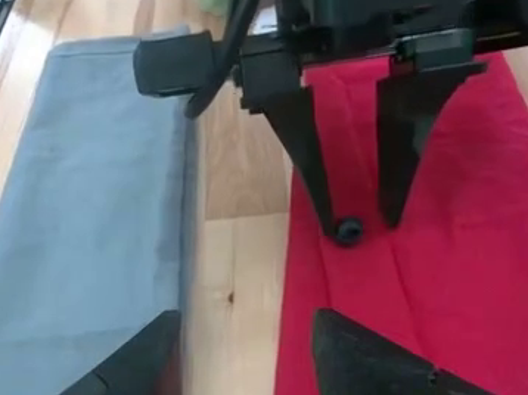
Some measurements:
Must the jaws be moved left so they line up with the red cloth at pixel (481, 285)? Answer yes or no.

No

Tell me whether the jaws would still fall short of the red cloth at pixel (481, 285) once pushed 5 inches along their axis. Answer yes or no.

No

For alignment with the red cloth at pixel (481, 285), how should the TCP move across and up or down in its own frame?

4.4 inches to the right; 1.3 inches down

